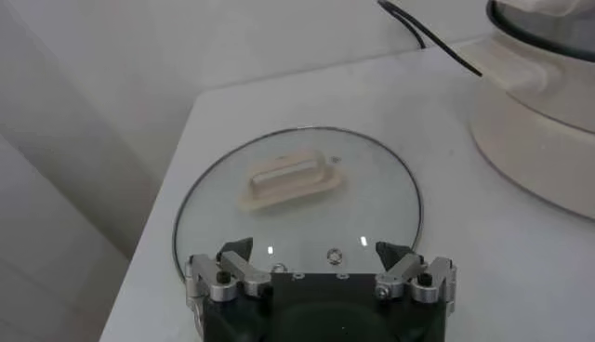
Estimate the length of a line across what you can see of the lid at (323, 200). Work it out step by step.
Real span ≈ 28.2 cm
Edges: (185, 200), (420, 200)
Apparent span = 420 − 185 = 235 px
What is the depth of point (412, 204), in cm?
32.5
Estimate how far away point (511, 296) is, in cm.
24.8
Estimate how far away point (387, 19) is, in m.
0.555
